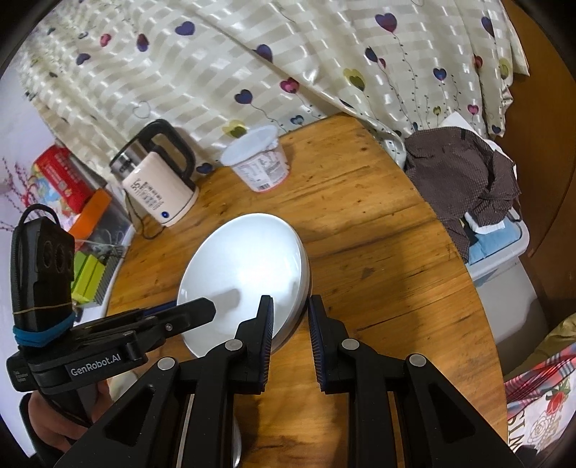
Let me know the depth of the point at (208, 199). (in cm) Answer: 50.1 centimetres.
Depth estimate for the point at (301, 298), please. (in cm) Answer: 11.8 centimetres.
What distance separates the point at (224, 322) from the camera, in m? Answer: 0.164 metres.
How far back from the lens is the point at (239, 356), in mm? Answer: 73 millimetres.
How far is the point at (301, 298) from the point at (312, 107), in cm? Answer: 57.9 centimetres.
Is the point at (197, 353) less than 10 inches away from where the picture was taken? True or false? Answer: True.
